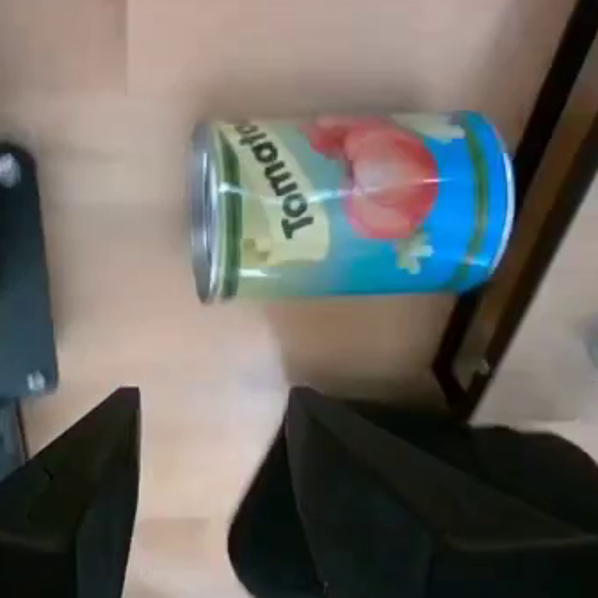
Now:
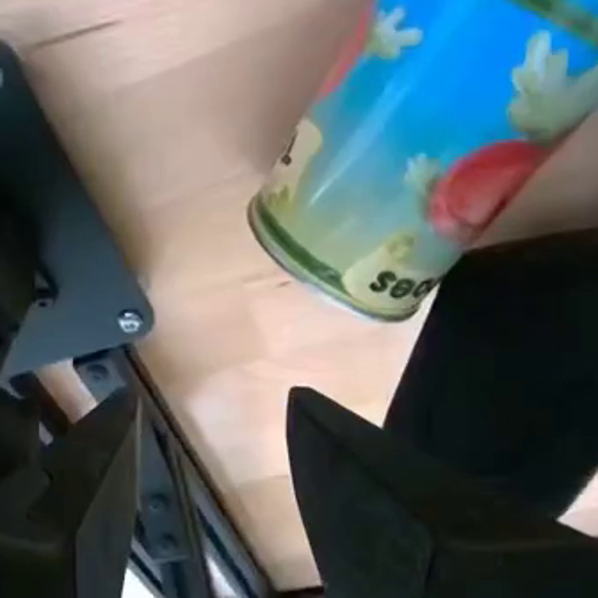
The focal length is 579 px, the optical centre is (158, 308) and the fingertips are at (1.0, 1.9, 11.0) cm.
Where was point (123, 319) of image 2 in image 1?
[32, 376]
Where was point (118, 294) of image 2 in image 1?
[37, 357]
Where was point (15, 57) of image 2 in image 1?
[34, 167]
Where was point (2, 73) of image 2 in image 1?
[20, 176]
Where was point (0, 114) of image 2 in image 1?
[2, 203]
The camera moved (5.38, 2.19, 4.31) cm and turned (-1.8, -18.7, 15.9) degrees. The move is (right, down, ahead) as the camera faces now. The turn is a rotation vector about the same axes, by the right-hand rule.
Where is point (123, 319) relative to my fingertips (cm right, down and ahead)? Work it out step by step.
In image 1: (32, 376)
Lens distortion: small
Corrected for the turn = (32, 376) rotated by (1.8, 18.7, -15.9) degrees = (241, 362)
Shift in x = 241 - 123 = 118 px
Pixels from centre = 241 - 158 = 83 px
Depth = (focal length * move right - pixels from centre * move ahead) / shift = (579 * 5.38 - 83 * 4.31) / 118 = (3115.02 - 357.73) / 118 = 2757.29 / 118 = 23.4 cm
Right of the camera = (x - centre x) * depth / focal length = (123 - 158) * 23.4 / 579 = -1.4 cm
Down from the camera = (y - centre y) * depth / focal length = (319 - 308) * 23.4 / 579 = 0.4 cm
Offset = (right, down, depth) - fingertips = (-1.4, 0.4, 23.4) - (1.0, 1.9, 11.0) = (-2.4, -1.5, 12.4) cm
Between the fingers? no
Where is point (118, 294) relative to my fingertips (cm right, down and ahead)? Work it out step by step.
In image 1: (37, 357)
Lens distortion: small
Corrected for the turn = (37, 357) rotated by (1.8, 18.7, -15.9) degrees = (241, 343)
Shift in x = 241 - 118 = 123 px
Pixels from centre = 241 - 158 = 83 px
Depth = (focal length * move right - pixels from centre * move ahead) / shift = (579 * 5.38 - 83 * 4.31) / 123 = (3115.02 - 357.73) / 123 = 2757.29 / 123 = 22.4 cm
Right of the camera = (x - centre x) * depth / focal length = (118 - 158) * 22.4 / 579 = -1.5 cm
Down from the camera = (y - centre y) * depth / focal length = (294 - 308) * 22.4 / 579 = -0.5 cm
Offset = (right, down, depth) - fingertips = (-1.5, -0.5, 22.4) - (1.0, 1.9, 11.0) = (-2.5, -2.4, 11.4) cm
Between the fingers? no
